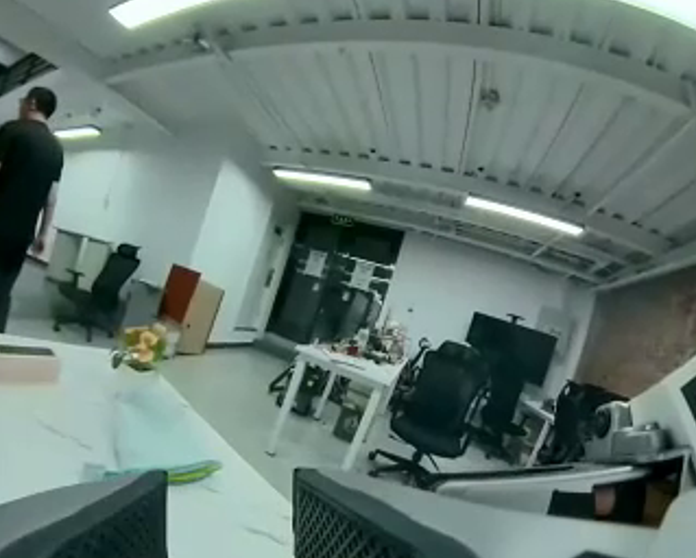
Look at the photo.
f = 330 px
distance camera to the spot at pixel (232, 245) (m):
3.996
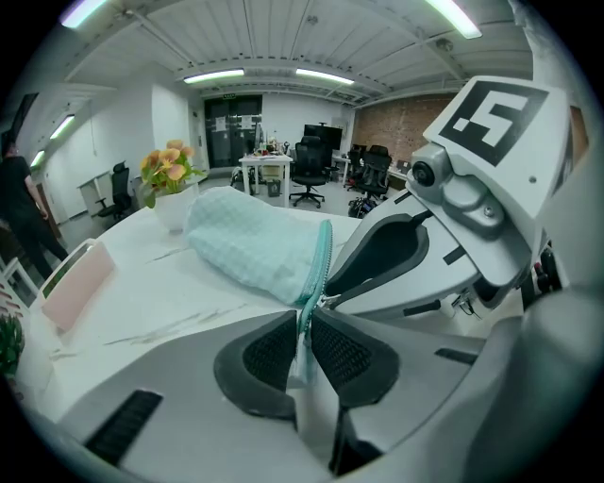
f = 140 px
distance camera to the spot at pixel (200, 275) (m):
0.138
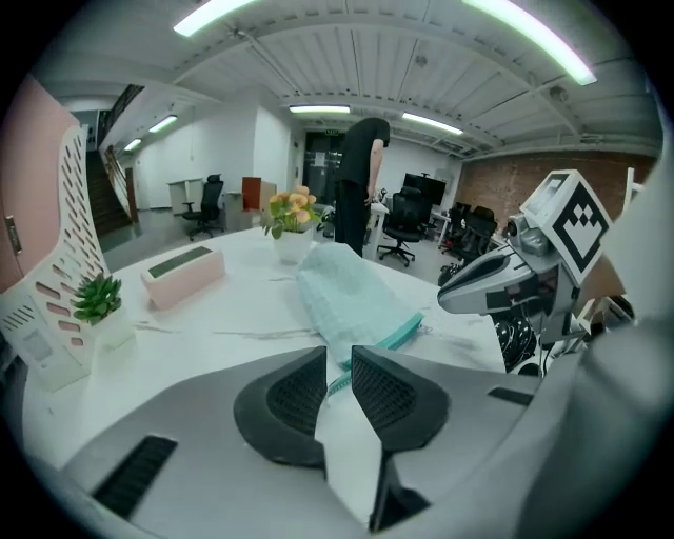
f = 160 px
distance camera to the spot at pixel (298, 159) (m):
4.027
